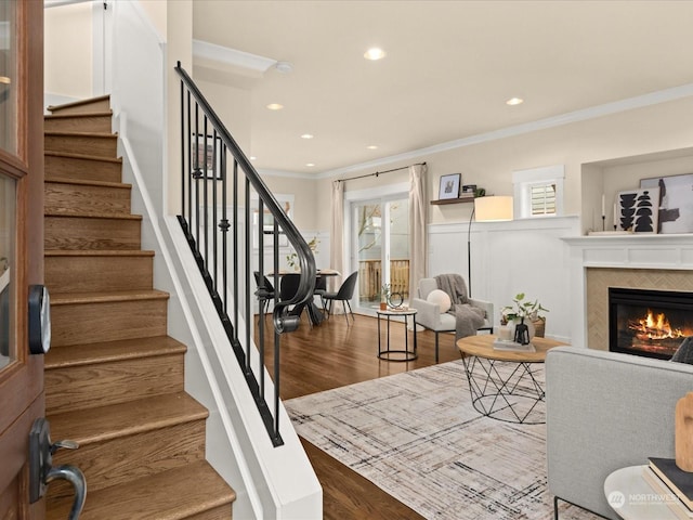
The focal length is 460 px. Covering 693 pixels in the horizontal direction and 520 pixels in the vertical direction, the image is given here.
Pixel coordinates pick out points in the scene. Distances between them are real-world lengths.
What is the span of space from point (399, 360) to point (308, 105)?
287cm

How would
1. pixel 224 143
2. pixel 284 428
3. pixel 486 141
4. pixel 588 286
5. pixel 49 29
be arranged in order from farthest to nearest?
pixel 486 141 → pixel 588 286 → pixel 49 29 → pixel 224 143 → pixel 284 428

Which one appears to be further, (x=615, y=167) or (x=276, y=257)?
(x=615, y=167)

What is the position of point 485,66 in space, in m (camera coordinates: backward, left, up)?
(-3.87, -1.17, 1.62)

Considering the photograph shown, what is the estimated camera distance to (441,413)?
325cm

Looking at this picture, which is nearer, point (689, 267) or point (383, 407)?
point (383, 407)

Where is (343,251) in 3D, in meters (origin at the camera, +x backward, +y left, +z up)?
(-8.53, 0.05, 0.15)

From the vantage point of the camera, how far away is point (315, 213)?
9320 millimetres

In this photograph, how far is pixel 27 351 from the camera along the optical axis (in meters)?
0.68

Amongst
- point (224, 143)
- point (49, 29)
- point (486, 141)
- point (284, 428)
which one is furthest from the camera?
point (486, 141)

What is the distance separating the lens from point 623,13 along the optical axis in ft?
9.86

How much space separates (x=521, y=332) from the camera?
3.24 meters

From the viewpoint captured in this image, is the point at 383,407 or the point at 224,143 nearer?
the point at 224,143

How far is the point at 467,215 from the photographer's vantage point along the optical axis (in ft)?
21.1

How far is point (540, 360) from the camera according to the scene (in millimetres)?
2920

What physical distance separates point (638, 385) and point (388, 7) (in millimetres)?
2556

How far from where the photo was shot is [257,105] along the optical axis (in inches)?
194

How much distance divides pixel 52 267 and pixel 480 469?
229 centimetres

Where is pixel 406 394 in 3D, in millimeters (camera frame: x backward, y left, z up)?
(-3664, -478, -1072)

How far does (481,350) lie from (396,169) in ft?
15.6

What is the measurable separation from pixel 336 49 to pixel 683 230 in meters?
3.84

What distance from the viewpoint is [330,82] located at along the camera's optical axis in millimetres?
4258

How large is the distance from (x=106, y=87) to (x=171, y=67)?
6.93 feet
